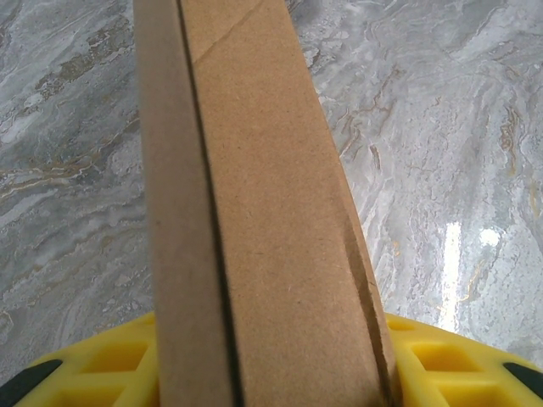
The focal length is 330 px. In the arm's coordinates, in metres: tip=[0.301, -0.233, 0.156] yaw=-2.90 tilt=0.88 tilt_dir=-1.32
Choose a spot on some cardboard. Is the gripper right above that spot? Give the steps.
Cardboard: at (314, 347)
Going straight down, the gripper lands at: (280, 329)
Gap right in the picture: about 0.007 m
Gap up in the picture: about -0.007 m
Picture right, in the arm's axes = (cos(yaw), sin(yaw)) = (cos(-2.90), sin(-2.90)) = (-0.971, -0.239)
Picture up, in the arm's axes = (-sin(yaw), cos(yaw)) = (0.239, -0.971)
Move = gap right * picture right + gap up * picture up = 0.007 * (-0.971, -0.239) + (-0.007) * (0.239, -0.971) = (-0.008, 0.005) m
Goal = tip + move = (0.301, -0.233) + (-0.008, 0.005) = (0.293, -0.228) m
Length of the move = sqrt((-0.008)^2 + 0.005^2) = 0.009 m
Lined up (within 0.02 m)? 0.009 < 0.02, so yes
